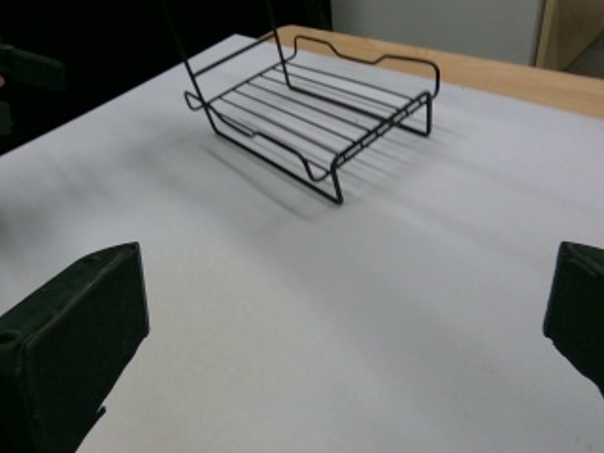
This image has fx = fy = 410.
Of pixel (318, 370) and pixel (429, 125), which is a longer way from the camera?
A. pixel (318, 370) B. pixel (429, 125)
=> B
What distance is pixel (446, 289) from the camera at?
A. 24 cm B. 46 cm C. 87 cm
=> A
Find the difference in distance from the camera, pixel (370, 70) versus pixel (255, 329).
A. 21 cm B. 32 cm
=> A
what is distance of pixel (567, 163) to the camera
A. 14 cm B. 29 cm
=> B
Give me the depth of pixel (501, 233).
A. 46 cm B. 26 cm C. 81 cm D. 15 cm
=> B
